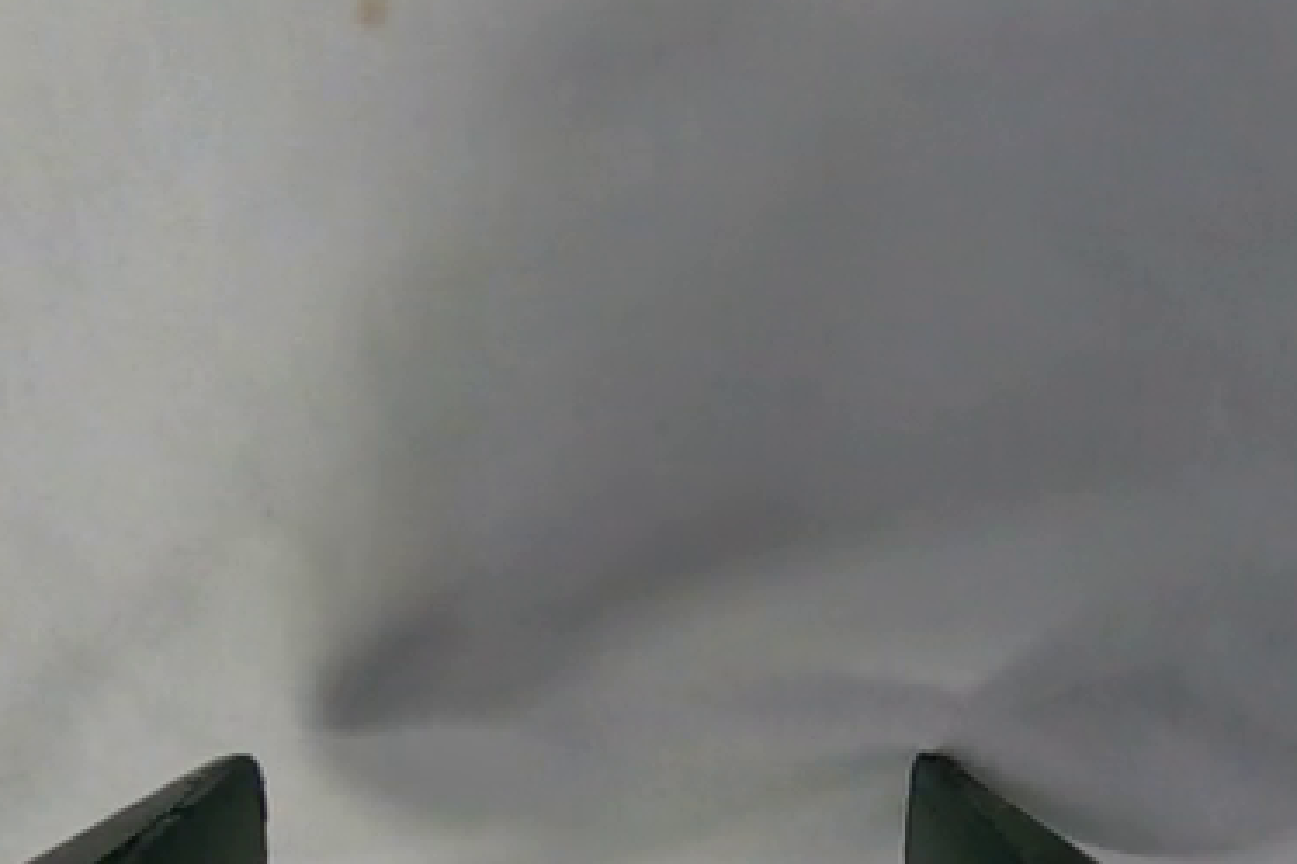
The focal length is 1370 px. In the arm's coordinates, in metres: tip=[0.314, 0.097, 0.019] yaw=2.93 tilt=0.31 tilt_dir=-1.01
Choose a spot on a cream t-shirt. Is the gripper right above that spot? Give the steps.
Cream t-shirt: at (601, 251)
Where the gripper would land: (598, 739)
Gap right in the picture ~ 0.002 m
Gap up in the picture ~ 0.059 m
Picture right, in the arm's axes = (cos(yaw), sin(yaw)) = (cos(2.93), sin(2.93)) = (-0.978, 0.210)
Picture up, in the arm's axes = (-sin(yaw), cos(yaw)) = (-0.210, -0.978)
Move = gap right * picture right + gap up * picture up = 0.002 * (-0.978, 0.210) + 0.059 * (-0.210, -0.978) = (-0.014, -0.057) m
New position = tip + move = (0.314, 0.097) + (-0.014, -0.057) = (0.300, 0.040) m
Distance to move = sqrt((-0.014)**2 + (-0.057)**2) = 0.059 m
Lined up (within 0.02 m)? 0.059 >= 0.02, so no
